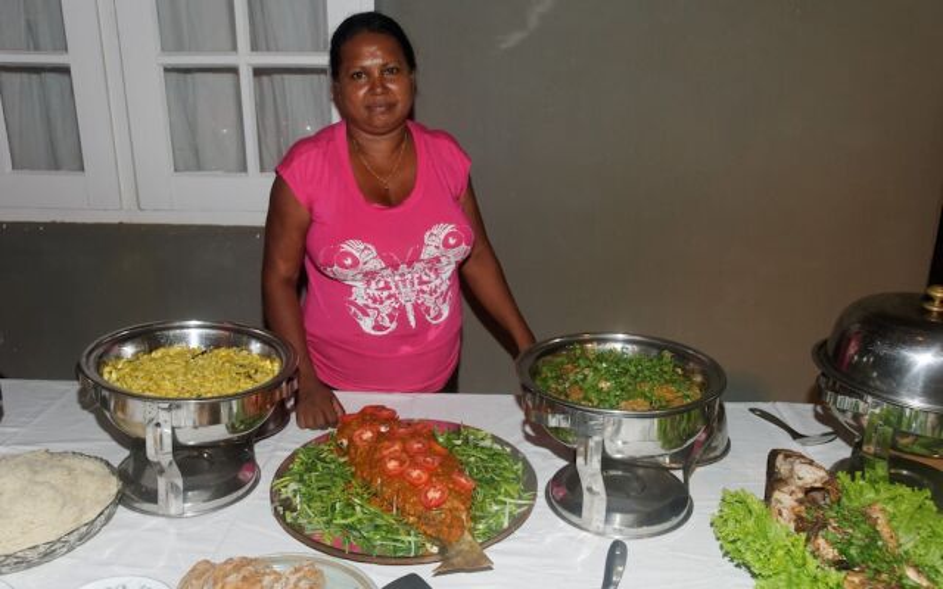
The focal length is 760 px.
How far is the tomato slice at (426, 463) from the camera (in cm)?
174.9
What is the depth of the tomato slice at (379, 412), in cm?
201.2
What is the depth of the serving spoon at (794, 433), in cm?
216.0
